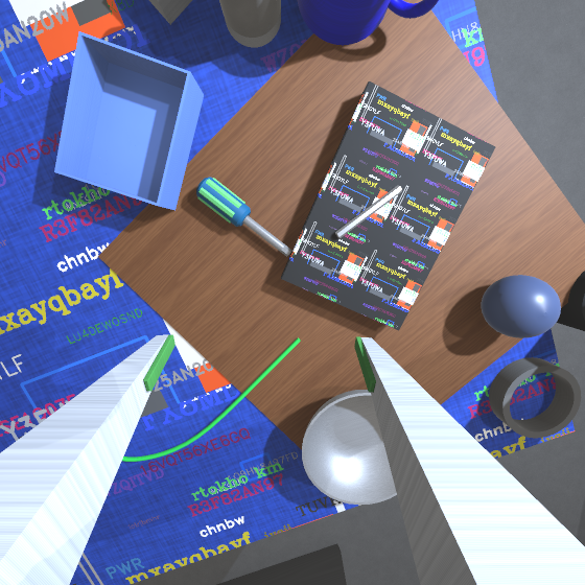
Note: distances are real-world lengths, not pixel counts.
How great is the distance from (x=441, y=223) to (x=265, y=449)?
33.8 cm

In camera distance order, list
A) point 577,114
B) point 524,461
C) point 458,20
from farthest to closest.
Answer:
point 524,461 > point 577,114 > point 458,20

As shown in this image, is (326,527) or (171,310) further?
(326,527)

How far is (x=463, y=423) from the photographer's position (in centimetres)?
37.7

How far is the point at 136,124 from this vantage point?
11.95 inches

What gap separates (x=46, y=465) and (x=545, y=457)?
75.41 inches

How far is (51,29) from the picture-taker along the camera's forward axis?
291mm

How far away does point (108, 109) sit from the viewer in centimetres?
30.0

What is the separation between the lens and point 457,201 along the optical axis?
0.989 feet

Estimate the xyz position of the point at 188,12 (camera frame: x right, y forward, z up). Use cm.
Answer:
(-10.2, 29.1, 27.5)

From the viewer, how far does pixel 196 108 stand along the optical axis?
29.6 cm

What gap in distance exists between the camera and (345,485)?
353 mm

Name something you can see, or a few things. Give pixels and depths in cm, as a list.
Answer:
- tray (127, 122): 30.3 cm
- book (400, 228): 30.5 cm
- bowl (348, 450): 37.3 cm
- ball (520, 306): 28.7 cm
- screwdriver (234, 210): 29.9 cm

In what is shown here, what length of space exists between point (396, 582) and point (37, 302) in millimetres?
1991

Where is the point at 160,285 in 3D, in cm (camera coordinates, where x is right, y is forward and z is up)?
(-15.0, 33.6, 0.8)

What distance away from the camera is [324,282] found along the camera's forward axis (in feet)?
1.029

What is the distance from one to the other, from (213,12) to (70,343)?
386 millimetres

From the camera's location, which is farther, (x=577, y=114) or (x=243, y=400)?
(x=577, y=114)
